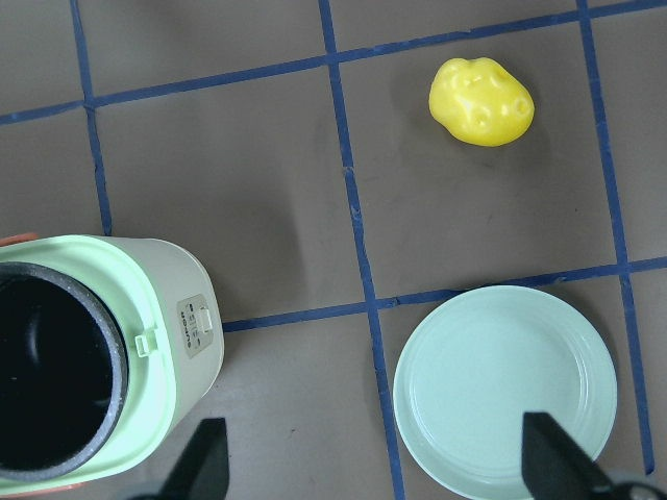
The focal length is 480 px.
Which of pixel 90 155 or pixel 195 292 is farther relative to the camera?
pixel 90 155

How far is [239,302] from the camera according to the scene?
1.560 ft

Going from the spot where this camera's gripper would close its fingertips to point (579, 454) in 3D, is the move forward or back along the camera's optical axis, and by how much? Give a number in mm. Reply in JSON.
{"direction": "back", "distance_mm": 40}

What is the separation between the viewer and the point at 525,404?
0.456 metres

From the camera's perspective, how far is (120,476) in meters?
0.484

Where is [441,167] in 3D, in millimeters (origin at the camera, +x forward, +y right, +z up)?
(461, 97, 76)

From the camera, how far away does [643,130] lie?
45.0 centimetres

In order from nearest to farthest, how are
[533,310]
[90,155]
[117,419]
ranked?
[117,419] < [533,310] < [90,155]

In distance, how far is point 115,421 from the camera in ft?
0.984

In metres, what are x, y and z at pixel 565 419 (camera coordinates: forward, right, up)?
(0.453, 0.213, -0.163)

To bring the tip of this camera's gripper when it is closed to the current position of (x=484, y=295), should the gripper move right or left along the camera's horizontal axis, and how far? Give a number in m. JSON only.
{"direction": "right", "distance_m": 0.122}

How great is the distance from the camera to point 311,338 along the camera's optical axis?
18.61 inches

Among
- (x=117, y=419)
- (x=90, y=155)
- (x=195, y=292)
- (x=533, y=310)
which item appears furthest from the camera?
(x=90, y=155)

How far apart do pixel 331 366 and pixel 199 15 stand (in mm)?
368

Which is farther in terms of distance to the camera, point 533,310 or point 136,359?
point 533,310

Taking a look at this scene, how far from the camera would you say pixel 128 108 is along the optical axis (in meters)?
0.476

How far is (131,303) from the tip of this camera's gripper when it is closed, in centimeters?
21.4

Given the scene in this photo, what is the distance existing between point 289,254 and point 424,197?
14.3 centimetres

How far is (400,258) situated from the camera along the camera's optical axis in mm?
466

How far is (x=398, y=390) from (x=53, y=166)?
405mm

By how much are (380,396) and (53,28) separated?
489 millimetres

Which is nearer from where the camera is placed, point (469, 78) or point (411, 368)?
point (469, 78)

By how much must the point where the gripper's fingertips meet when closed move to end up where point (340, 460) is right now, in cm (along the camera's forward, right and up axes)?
(31.4, -1.0, -15.1)

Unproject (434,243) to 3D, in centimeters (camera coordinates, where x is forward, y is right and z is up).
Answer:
(46.4, 9.1, 0.3)

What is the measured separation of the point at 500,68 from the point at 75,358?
0.447 metres

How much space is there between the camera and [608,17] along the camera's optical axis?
45.0 centimetres

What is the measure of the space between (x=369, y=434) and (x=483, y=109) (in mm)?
322
